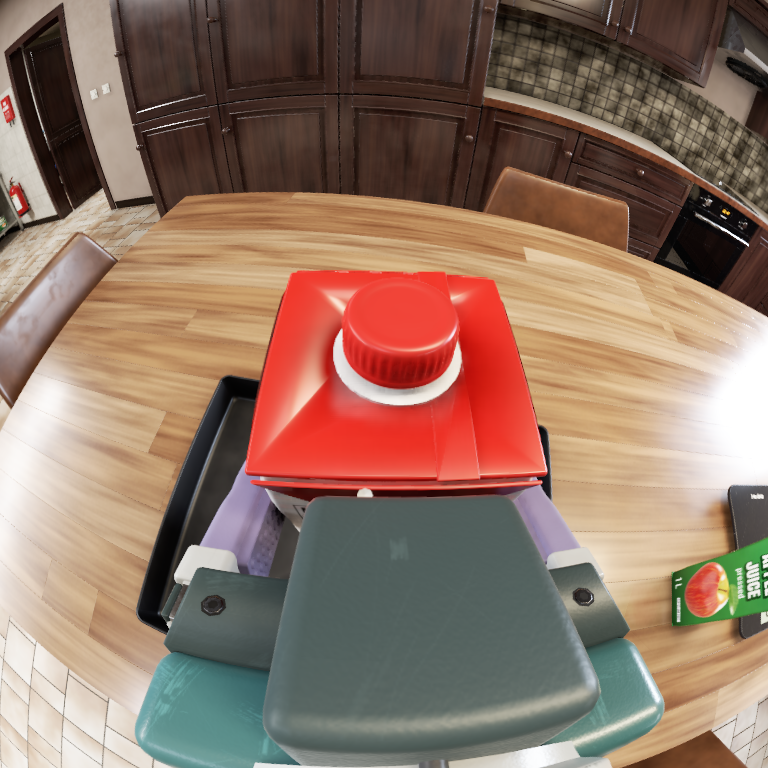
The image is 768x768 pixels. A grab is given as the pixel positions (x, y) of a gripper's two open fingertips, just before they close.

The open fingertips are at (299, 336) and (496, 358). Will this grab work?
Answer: Yes

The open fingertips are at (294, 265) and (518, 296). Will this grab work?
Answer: No

